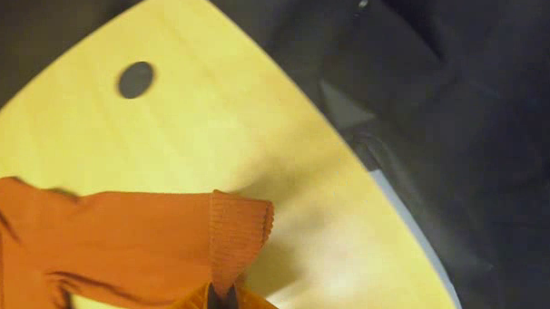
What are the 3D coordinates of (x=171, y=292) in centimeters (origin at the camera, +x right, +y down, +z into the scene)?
(-8.9, 14.3, 22.5)

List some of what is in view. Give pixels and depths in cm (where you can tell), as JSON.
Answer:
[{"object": "table", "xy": [204, 122], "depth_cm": 26.5}, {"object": "ribbed cuff", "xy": [240, 231]}, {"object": "sleeve", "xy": [131, 249], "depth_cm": 23.5}]

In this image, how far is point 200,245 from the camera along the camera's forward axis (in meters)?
0.234

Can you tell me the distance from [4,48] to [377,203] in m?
0.494

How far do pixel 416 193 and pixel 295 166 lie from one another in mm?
757

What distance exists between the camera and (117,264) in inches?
9.10

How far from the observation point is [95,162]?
0.261m

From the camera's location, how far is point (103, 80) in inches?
11.24

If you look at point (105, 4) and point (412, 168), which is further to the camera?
point (412, 168)

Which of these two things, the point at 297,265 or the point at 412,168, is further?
the point at 412,168

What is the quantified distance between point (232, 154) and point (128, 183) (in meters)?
0.108

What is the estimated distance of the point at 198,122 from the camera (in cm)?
26.5

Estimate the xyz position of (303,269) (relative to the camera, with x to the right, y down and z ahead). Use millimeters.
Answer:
(27, 109, 228)

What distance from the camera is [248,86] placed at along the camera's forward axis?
272 millimetres

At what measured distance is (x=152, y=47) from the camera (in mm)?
292

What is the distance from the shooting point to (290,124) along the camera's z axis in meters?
0.260

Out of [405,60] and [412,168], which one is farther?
[412,168]

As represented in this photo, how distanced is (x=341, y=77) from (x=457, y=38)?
40.7cm
